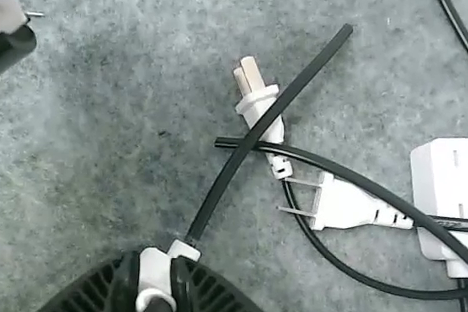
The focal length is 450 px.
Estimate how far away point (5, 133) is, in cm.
19.9
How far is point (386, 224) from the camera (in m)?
0.188
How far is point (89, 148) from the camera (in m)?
0.199
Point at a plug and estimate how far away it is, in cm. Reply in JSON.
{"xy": [342, 206], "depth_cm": 18.4}
